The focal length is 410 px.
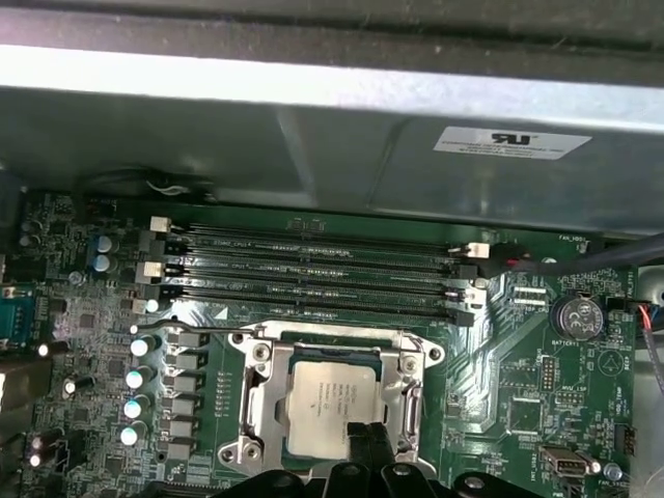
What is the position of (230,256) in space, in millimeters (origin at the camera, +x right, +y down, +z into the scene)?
(-49, 1, 198)

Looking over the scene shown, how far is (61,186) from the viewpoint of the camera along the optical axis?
0.19m

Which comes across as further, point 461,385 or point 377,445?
point 461,385

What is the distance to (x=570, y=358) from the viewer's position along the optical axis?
19.4 centimetres

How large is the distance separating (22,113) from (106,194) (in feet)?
0.31

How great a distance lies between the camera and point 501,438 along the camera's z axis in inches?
7.58

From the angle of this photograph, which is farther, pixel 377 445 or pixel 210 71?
pixel 377 445

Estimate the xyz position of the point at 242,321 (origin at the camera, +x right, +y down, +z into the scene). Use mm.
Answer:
(-43, 32, 197)

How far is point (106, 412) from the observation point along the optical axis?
196mm

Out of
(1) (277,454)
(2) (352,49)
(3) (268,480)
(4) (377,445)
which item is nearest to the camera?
(2) (352,49)

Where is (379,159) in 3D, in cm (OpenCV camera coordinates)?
(1.3, -2.6, 11.2)

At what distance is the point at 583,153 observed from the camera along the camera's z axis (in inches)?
3.63

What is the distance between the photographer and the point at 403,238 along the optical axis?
19.7cm

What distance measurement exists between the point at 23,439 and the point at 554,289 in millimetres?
264

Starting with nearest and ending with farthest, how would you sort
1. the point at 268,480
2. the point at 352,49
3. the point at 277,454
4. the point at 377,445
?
the point at 352,49 → the point at 268,480 → the point at 377,445 → the point at 277,454

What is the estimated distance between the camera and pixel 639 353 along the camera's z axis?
7.83 inches

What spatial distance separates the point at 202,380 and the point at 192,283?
0.152ft

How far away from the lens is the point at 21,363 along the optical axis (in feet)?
0.60

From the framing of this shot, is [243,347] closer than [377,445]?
No

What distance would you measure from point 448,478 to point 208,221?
168mm

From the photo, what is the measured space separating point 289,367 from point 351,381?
2.9 cm

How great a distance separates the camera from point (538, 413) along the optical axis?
7.60 inches

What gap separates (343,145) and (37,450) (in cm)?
19.6
